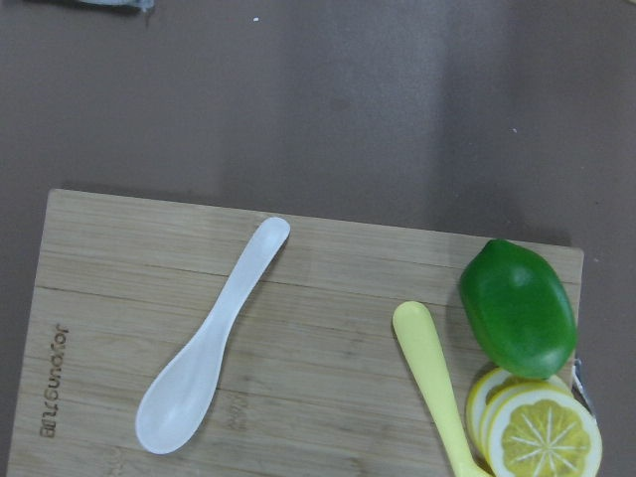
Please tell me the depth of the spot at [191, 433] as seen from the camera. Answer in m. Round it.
Maybe 0.26 m.
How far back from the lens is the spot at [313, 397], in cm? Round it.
Looks like 27 cm.
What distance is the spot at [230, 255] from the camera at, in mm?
The depth is 280 mm.
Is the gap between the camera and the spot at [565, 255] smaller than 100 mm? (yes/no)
No
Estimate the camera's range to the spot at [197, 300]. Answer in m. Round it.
The depth is 0.28 m.
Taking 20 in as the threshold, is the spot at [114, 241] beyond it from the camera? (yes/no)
No
